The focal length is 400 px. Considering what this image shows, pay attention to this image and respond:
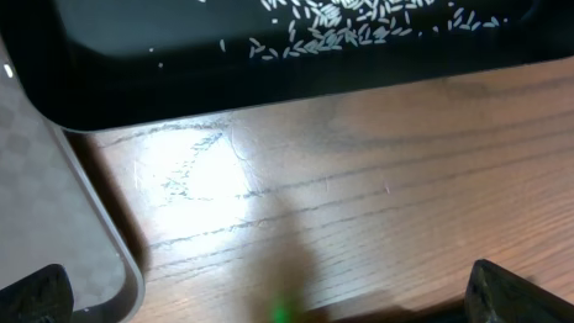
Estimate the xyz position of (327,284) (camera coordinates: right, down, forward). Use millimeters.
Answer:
(29, 90, 299)

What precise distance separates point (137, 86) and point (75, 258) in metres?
0.129

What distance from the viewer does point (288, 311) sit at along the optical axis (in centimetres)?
30.6

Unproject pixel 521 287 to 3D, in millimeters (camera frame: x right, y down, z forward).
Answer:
(45, 25, 81)

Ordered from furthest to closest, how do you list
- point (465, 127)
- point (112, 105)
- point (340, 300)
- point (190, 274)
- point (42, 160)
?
point (340, 300) > point (190, 274) > point (465, 127) > point (42, 160) > point (112, 105)

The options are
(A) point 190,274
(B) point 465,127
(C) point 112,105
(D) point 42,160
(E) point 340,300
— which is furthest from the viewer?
(E) point 340,300

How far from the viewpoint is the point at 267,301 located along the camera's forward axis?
0.980ft

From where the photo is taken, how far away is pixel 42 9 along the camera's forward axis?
0.591 ft

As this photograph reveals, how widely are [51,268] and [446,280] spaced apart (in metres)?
0.292

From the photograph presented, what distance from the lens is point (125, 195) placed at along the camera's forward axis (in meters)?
0.243

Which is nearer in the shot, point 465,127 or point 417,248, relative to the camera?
point 465,127

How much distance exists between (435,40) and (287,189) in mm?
121

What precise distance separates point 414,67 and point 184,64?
0.386 ft

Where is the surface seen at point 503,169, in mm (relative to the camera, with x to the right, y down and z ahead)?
(142, 5, 272)

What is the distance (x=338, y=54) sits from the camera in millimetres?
217

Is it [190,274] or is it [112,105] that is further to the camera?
[190,274]

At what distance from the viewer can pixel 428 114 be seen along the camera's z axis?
0.246 m

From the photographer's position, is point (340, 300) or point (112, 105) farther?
point (340, 300)

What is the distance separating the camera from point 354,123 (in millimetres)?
242

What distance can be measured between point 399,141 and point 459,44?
0.065m

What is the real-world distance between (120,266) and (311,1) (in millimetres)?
207

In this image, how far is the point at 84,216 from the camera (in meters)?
0.243

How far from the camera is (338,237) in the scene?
11.02 inches
